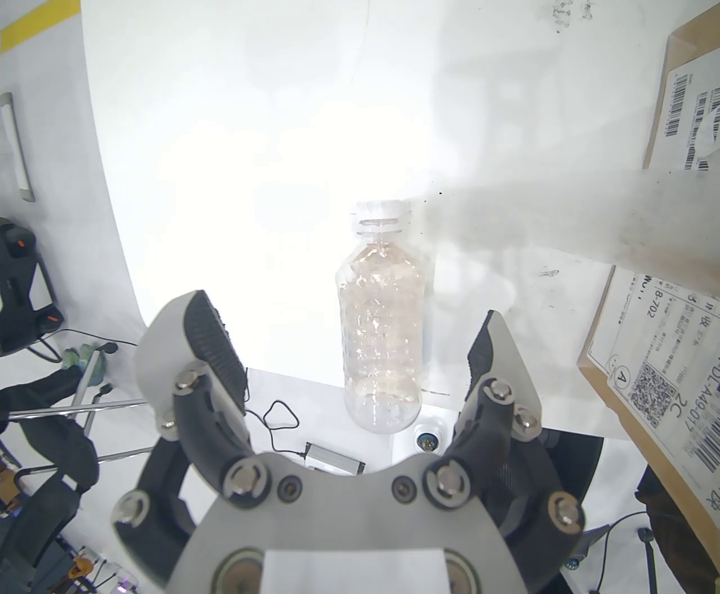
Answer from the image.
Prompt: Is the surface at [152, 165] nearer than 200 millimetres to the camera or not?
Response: no

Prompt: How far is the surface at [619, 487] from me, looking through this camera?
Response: roughly 561 millimetres

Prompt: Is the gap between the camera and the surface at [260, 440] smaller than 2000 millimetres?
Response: yes

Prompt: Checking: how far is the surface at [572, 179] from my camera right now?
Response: roughly 172 millimetres

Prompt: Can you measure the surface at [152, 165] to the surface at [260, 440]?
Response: roughly 1402 millimetres

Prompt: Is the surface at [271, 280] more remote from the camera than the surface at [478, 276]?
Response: yes

